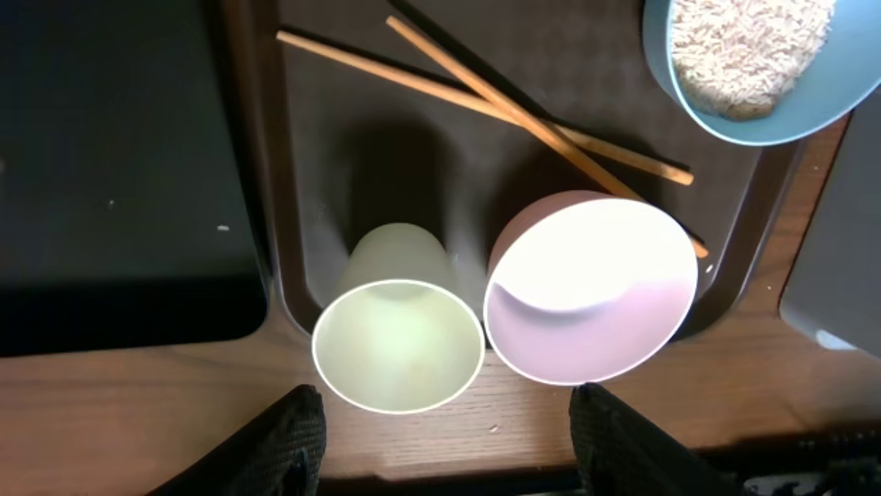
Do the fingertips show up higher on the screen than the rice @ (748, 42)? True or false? False.
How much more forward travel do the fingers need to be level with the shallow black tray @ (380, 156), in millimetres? 172 millimetres.
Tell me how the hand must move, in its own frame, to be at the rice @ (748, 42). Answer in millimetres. Right by 155 millimetres, up by 68 millimetres, forward by 177 millimetres.
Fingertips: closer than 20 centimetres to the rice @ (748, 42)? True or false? False.
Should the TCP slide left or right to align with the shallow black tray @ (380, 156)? Left.
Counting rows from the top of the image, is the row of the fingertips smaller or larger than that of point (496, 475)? Smaller.
